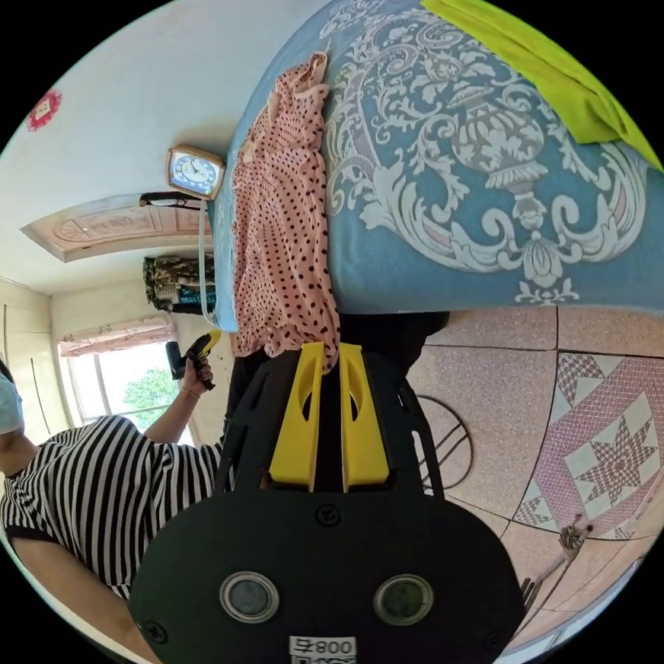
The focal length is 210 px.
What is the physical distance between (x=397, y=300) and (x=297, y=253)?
13.3cm

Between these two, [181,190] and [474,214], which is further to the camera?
[181,190]

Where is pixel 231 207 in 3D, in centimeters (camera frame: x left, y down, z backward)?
(36.6, -46.9, -67.0)

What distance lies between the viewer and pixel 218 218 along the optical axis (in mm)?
916

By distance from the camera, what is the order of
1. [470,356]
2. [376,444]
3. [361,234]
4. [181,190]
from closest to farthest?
[376,444], [361,234], [470,356], [181,190]

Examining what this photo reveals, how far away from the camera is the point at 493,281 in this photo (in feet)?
0.34

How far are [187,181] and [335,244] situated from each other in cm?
124.2

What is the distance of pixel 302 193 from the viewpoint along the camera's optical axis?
238 millimetres

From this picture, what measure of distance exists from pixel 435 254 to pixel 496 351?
48.8 centimetres

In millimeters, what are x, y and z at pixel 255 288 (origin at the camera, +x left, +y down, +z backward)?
(147, -85, -395)

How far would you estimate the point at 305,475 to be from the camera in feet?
0.18

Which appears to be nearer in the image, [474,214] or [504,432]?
[474,214]

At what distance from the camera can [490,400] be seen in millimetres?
464

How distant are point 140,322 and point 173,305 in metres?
0.64

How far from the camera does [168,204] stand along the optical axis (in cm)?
100.8

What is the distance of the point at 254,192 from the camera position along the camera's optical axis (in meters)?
0.43

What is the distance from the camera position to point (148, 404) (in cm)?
237.2

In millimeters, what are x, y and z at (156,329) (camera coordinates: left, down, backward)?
(2298, -89, -2238)

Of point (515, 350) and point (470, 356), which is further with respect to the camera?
point (470, 356)

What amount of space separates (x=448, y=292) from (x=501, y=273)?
4.1 cm

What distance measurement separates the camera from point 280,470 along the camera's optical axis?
0.185 feet

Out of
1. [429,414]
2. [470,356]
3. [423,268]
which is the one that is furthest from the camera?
[429,414]

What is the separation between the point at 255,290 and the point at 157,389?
3.33m
